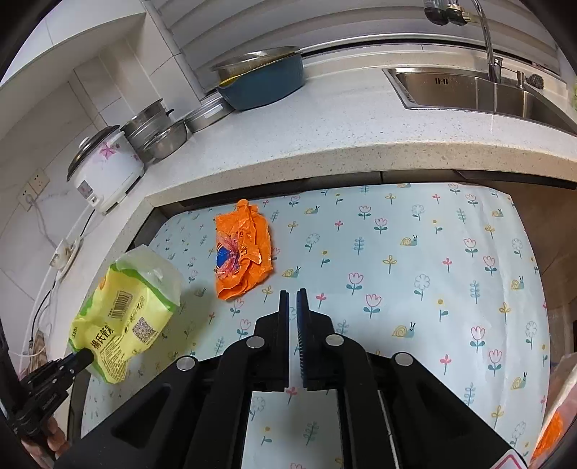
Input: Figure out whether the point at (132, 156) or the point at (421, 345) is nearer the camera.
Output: The point at (421, 345)
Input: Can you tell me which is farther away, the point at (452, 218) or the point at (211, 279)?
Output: The point at (211, 279)
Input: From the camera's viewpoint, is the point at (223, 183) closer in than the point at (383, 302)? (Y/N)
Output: N
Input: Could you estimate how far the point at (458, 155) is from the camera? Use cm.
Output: 20.3cm
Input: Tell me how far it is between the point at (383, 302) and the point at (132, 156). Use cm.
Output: 77.8cm
